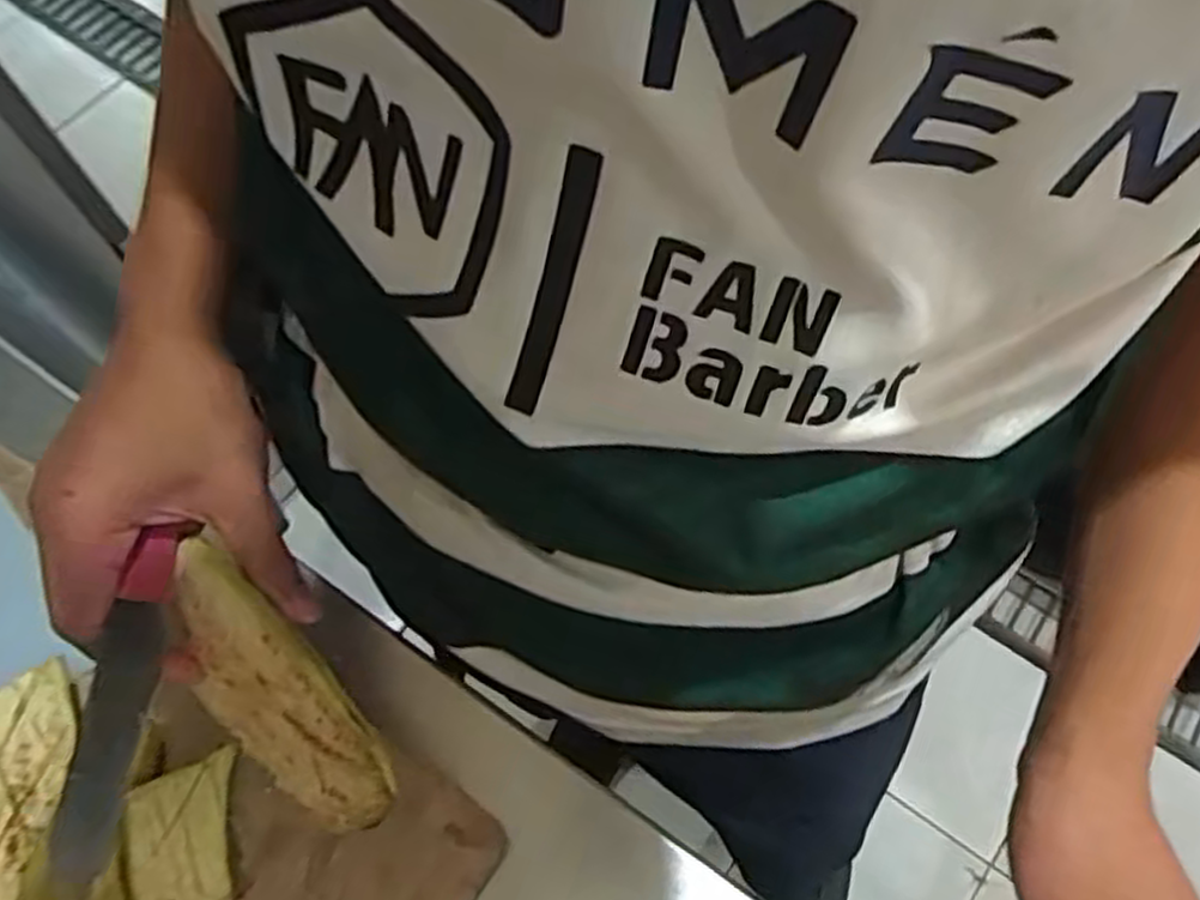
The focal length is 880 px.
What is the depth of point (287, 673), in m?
0.37
